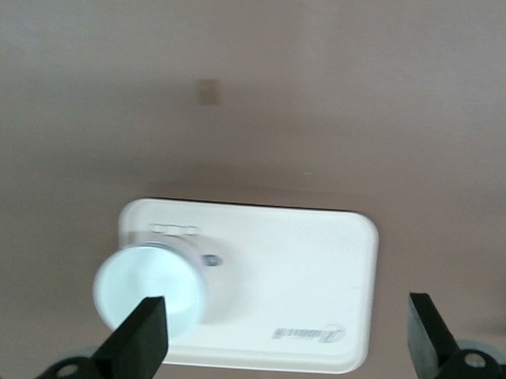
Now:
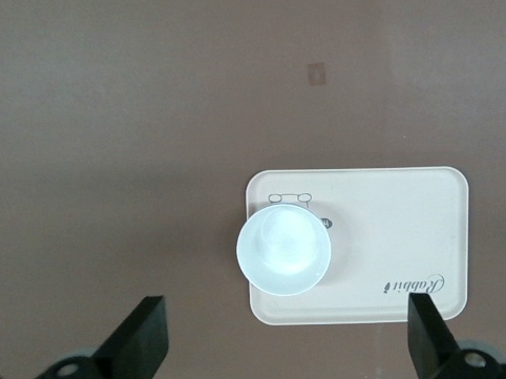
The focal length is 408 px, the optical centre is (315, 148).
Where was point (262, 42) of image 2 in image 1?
[145, 48]
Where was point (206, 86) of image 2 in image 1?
[78, 96]
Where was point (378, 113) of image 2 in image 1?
[279, 144]
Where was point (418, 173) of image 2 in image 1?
[321, 216]
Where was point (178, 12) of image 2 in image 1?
[44, 3]
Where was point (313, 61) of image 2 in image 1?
[204, 76]
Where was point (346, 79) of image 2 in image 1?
[244, 100]
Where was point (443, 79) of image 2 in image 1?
[359, 110]
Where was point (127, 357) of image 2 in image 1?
on the gripper
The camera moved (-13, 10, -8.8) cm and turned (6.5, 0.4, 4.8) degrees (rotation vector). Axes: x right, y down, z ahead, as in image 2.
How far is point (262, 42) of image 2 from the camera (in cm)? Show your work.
Same point in image 1: (145, 48)
Lens distortion: small
Corrected for the turn = (145, 48) rotated by (-6.5, -0.4, -4.8) degrees = (139, 110)
Parallax in x = 139 − 262 = -123 px
Pixels from centre = 139 − 315 = -176 px
Depth = (focal length × move right − pixels from centre × move ahead) / parallax = (408 × (-13) − (-176) × (-8.8)) / (-123) = (-5304 − 1548.8) / (-123) = -6852.8 / (-123) = 55.7 cm
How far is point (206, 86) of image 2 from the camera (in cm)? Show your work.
Same point in image 1: (78, 96)
Lens distortion: small
Corrected for the turn = (78, 96) rotated by (-6.5, -0.4, -4.8) degrees = (74, 162)
Parallax in x = 74 − 206 = -132 px
Pixels from centre = 74 − 315 = -241 px
Depth = (focal length × move right − pixels from centre × move ahead) / parallax = (408 × (-13) − (-241) × (-8.8)) / (-132) = (-5304 − 2120.8) / (-132) = -7424.8 / (-132) = 56.2 cm
